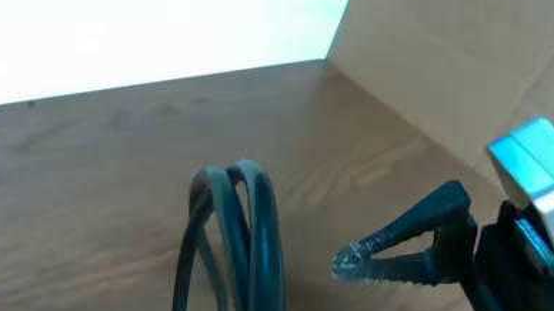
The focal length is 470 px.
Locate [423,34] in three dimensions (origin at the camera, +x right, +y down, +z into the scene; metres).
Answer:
(0.281, -0.231, 0.921)

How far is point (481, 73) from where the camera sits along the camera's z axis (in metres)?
0.856

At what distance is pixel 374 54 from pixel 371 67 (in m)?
0.028

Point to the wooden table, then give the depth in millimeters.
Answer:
(16, 173), 556 millimeters

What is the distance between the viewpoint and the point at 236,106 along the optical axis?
82.4 centimetres

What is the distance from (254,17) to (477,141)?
47.6 cm

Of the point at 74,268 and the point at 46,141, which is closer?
the point at 74,268

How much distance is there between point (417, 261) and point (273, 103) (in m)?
0.631

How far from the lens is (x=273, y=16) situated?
2.971 feet

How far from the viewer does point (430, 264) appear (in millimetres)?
264

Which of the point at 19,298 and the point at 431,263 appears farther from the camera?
the point at 19,298

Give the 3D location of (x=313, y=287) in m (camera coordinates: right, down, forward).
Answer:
(0.044, 0.160, 0.551)

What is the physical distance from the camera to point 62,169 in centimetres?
58.2

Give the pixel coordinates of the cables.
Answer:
[239, 238]

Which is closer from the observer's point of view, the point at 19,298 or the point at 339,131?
the point at 19,298

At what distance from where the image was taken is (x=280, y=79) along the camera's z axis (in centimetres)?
95.9

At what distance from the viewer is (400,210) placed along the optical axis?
0.724m

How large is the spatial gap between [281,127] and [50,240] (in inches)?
17.05

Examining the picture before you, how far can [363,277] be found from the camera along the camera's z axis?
0.254m
